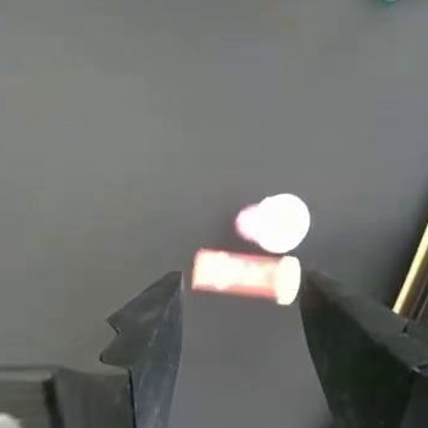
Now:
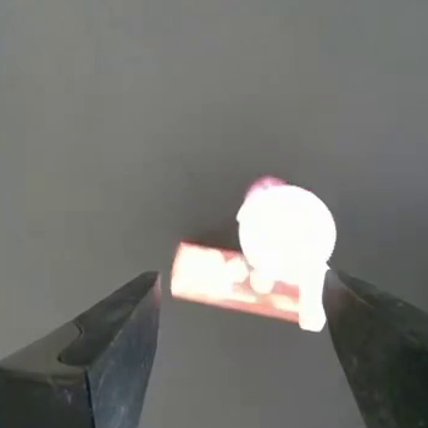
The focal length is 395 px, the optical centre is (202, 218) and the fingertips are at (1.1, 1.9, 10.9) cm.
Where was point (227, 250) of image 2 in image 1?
[230, 251]
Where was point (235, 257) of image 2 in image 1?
[236, 256]
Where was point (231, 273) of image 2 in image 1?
[233, 269]
